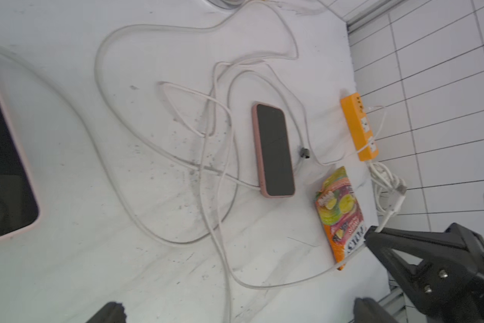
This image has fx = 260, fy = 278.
The arm's lateral step to align the jaws with the pink-cased phone at pixel 254,110 is 1.8 in to the right.
Compared with the fingertips, the bright candy packet at pixel 338,207 sits off to the side by 8.3 in to the right.
The forward offset of the pink-cased phone at pixel 254,110 from the gripper's fingertips along the gripper's pointing direction is 13.8 in.
